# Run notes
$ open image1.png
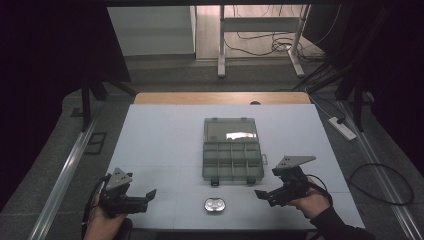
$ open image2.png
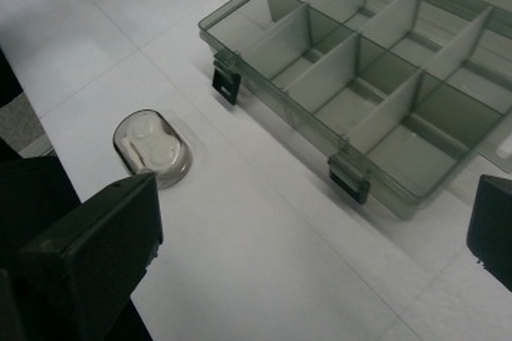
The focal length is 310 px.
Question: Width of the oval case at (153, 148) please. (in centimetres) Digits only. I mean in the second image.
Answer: 4

